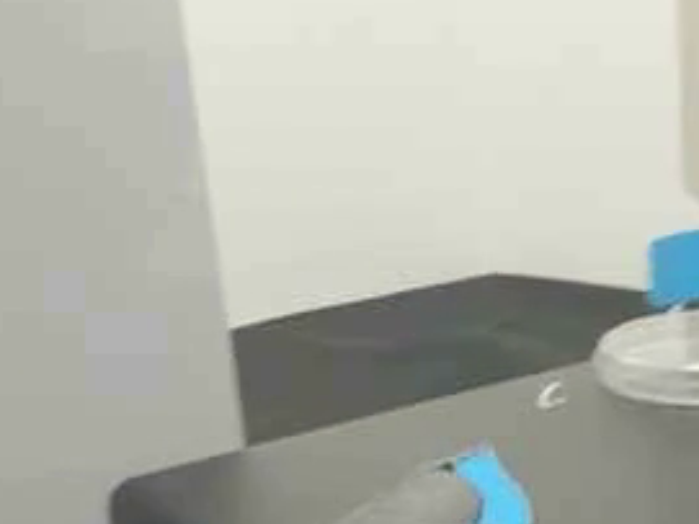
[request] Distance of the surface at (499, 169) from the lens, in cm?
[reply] 149.3 cm
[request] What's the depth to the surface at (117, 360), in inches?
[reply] 16.4 in
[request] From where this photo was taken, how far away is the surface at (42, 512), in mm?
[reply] 403 mm
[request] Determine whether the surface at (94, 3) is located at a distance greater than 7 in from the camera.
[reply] yes
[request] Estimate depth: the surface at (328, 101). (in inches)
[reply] 55.9 in
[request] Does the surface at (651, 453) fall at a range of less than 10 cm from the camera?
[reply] no
